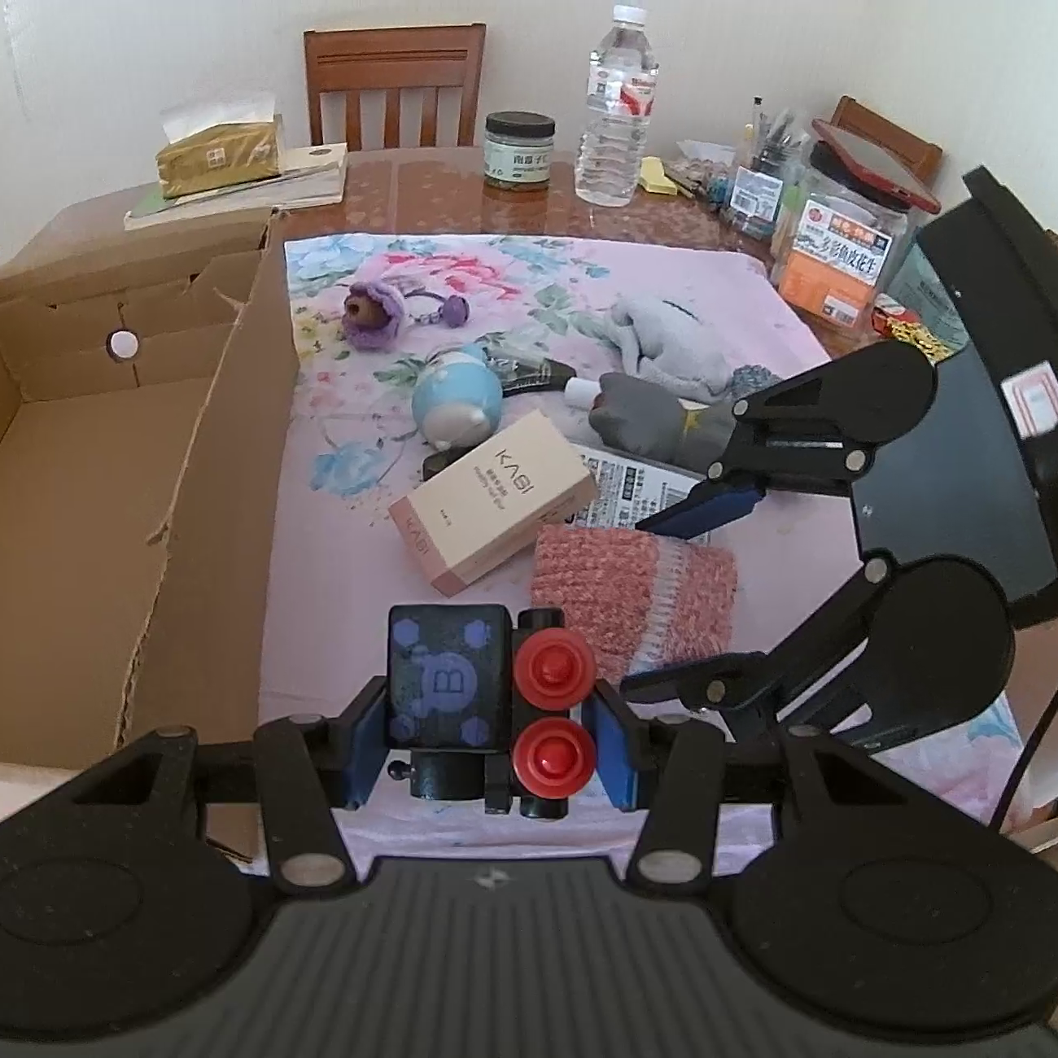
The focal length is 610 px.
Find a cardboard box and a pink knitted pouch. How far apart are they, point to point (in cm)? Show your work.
Cardboard box: pixel (482, 509), depth ≈ 23.7 cm
Pink knitted pouch: pixel (649, 601), depth ≈ 22.0 cm
Difference across the image ≈ 7.1 cm
Depth difference = 23.7 − 22.0 = 1.7 cm
Distance = √(difference across the image² + depth difference²) = √(7.1² + 1.7²) = 7.3 cm
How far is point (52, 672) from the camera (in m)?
0.215
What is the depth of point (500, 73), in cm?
104.5
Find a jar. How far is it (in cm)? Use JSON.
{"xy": [518, 137], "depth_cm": 50.1}
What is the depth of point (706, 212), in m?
0.565
